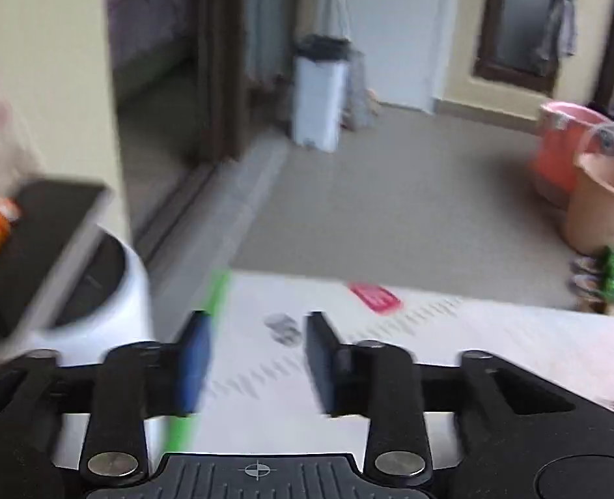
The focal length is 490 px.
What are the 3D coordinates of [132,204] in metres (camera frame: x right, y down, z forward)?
(-0.506, -0.128, 1.352)

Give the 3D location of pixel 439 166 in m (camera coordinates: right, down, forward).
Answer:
(0.511, -0.309, 1.805)

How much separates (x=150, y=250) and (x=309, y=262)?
0.421 meters

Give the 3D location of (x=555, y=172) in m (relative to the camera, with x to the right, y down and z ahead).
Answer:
(0.901, -0.253, 1.576)

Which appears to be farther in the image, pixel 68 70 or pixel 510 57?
pixel 510 57

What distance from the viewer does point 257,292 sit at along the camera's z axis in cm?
44.7

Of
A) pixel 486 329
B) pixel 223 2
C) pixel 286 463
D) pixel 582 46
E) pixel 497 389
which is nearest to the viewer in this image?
pixel 286 463

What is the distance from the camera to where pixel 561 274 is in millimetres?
1359

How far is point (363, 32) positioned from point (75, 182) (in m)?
2.024

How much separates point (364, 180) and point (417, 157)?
299mm

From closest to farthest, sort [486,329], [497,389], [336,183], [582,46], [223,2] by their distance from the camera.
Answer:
1. [497,389]
2. [486,329]
3. [223,2]
4. [336,183]
5. [582,46]

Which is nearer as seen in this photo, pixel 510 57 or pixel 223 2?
pixel 223 2

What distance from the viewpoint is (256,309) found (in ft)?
1.405

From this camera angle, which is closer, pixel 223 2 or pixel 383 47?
pixel 223 2

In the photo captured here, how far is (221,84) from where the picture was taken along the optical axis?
136.3cm

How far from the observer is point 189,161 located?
1.574 metres

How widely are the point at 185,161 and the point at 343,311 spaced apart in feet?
4.110

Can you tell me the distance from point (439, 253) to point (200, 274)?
27.15 inches

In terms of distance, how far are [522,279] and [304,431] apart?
1184 millimetres

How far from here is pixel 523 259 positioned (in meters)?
1.408

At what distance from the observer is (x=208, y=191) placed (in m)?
1.445

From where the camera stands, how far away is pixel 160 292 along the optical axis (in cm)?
109.4

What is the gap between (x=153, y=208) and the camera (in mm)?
1346
